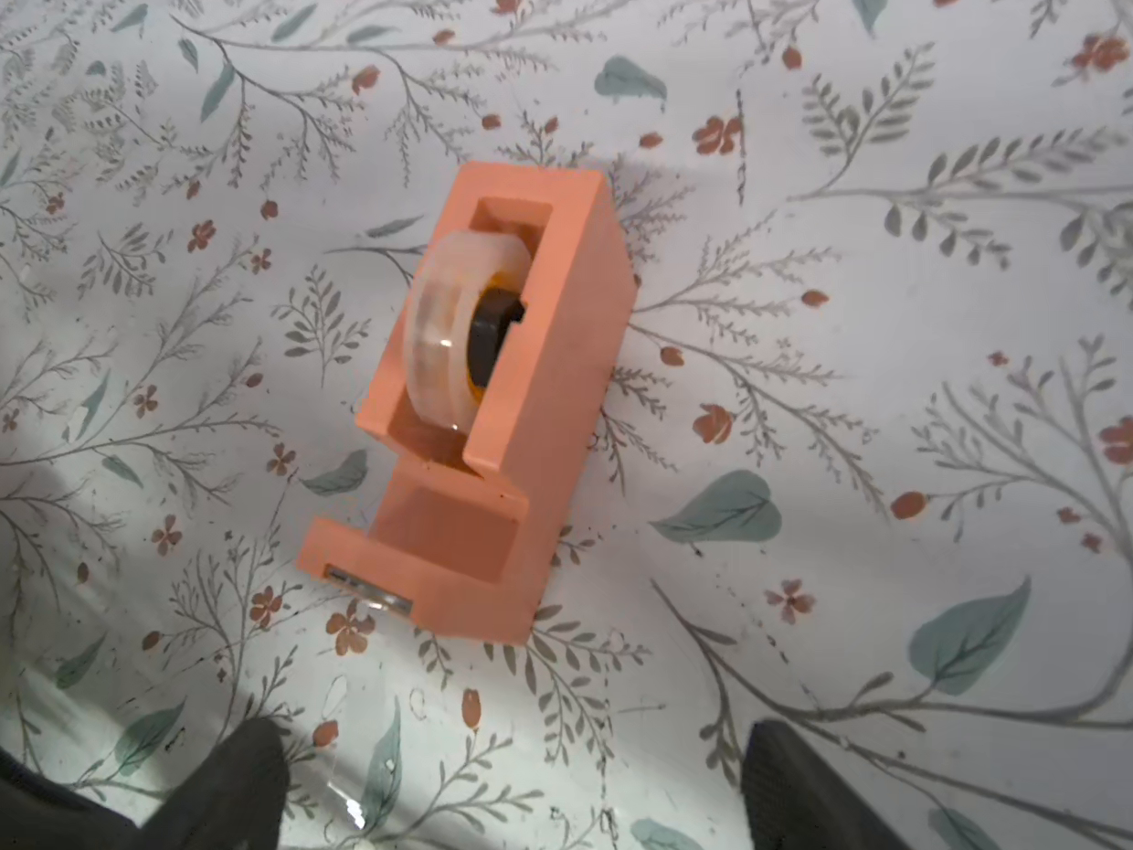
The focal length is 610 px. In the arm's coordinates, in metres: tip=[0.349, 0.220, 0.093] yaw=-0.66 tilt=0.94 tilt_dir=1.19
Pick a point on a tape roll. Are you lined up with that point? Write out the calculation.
Tape roll: at (471, 262)
Spot straight below the gripper: (622, 739)
Gap right in the picture ≈ -0.016 m
Gap up in the picture ≈ 0.097 m
Picture right, in the arm's axes = (cos(yaw), sin(yaw)) = (cos(-0.66), sin(-0.66)) = (0.790, -0.613)
Picture up, in the arm's axes = (-sin(yaw), cos(yaw)) = (0.613, 0.790)
Move = gap right × picture right + gap up × picture up = -0.016 × (0.790, -0.613) + 0.097 × (0.613, 0.790) = (0.047, 0.086) m
Target = tip + move = (0.349, 0.220) + (0.047, 0.086) = (0.396, 0.306) m
Length of the move = √(0.047² + 0.086²) = 0.098 m
Lined up (within 0.02 m)? 0.098 ≥ 0.02, so no
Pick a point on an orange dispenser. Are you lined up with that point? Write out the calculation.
Orange dispenser: at (495, 368)
Spot straight below the gripper: (622, 739)
Gap right in the picture ≈ -0.013 m
Gap up in the picture ≈ 0.076 m
Picture right, in the arm's axes = (cos(yaw), sin(yaw)) = (cos(-0.66), sin(-0.66)) = (0.790, -0.613)
Picture up, in the arm's axes = (-sin(yaw), cos(yaw)) = (0.613, 0.790)
Move = gap right × picture right + gap up × picture up = -0.013 × (0.790, -0.613) + 0.076 × (0.613, 0.790) = (0.036, 0.068) m
Target = tip + move = (0.349, 0.220) + (0.036, 0.068) = (0.385, 0.288) m
Length of the move = √(0.036² + 0.068²) = 0.077 m
Lined up (within 0.02 m)? 0.077 ≥ 0.02, so no
